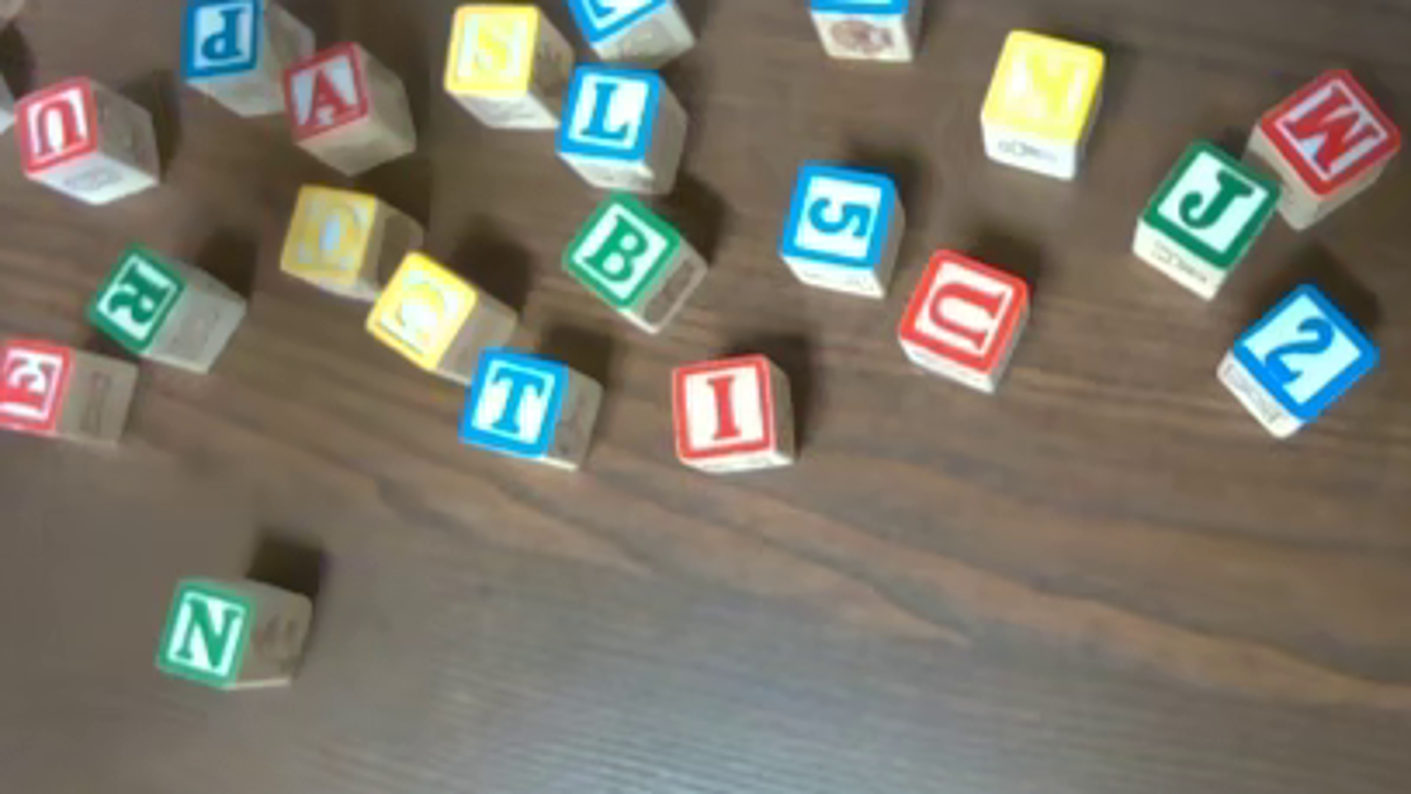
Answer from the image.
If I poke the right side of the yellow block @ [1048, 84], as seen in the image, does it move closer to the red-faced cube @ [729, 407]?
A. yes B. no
A. yes
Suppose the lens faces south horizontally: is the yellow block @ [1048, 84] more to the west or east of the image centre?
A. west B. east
A. west
